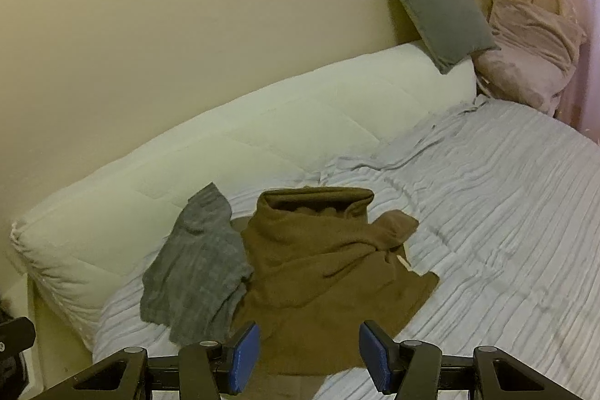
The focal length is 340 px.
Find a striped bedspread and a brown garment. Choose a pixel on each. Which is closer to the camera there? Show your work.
Striped bedspread: pixel (547, 241), depth ≈ 60.0 cm
Brown garment: pixel (328, 271), depth ≈ 46.2 cm
Comparison: 46.2 < 60.0
Answer: brown garment
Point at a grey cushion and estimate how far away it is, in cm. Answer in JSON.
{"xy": [452, 26], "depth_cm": 89.1}
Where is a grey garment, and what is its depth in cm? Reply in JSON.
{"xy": [200, 271], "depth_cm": 43.4}
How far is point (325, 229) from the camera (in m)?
0.488
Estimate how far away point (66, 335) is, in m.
0.714
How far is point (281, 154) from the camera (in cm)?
73.2
